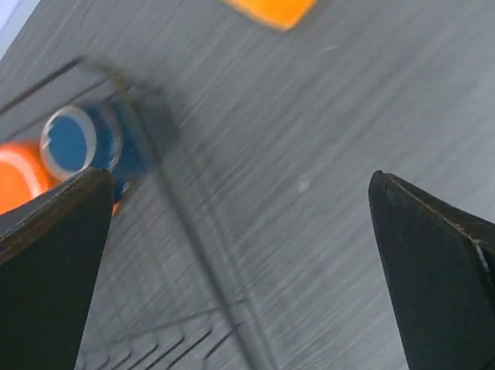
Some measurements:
Input: Estimate the distance from the fingertips to the small dark-blue cup at [83, 141].
Output: 0.211 metres
Input: Should the hand be moved left or right to match up with the orange mug at [10, 180]?
Output: left
Input: The orange mug at [10, 180]: how far in front of the fingers, along the direction the hand points?
Output: 0.112 metres
